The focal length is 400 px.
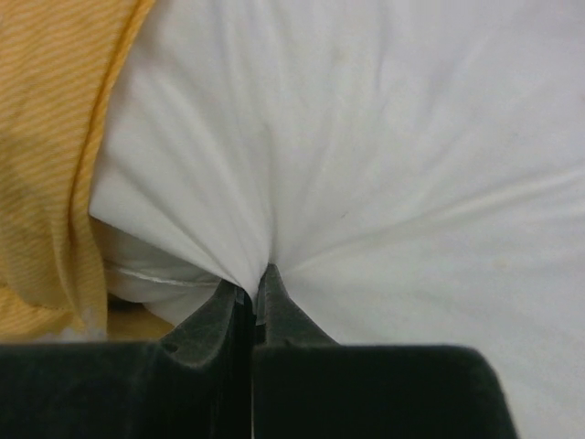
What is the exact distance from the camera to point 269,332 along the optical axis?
82 mm

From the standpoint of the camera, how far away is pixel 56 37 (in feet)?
0.371

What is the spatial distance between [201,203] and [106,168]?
31 millimetres

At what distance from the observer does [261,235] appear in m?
0.138

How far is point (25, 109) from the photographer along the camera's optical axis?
10.7 centimetres

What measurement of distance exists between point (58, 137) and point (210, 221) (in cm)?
5.1

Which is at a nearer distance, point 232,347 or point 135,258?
point 232,347

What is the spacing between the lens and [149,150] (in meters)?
0.125

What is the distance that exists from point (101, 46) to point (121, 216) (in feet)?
0.168

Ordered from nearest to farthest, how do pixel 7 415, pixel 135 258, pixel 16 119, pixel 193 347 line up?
pixel 7 415 < pixel 193 347 < pixel 16 119 < pixel 135 258

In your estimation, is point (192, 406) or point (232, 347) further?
point (232, 347)

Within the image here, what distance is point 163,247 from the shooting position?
12.5 cm

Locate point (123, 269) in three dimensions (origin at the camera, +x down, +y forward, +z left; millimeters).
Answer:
(17, 135, 59)

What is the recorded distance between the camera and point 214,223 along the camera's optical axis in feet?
0.425

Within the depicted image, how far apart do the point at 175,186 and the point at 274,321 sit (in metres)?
0.061

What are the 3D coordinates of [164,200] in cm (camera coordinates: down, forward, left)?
(-0.6, 12.5, 4.1)

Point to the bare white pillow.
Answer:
(431,165)

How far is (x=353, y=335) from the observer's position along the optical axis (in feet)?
0.557
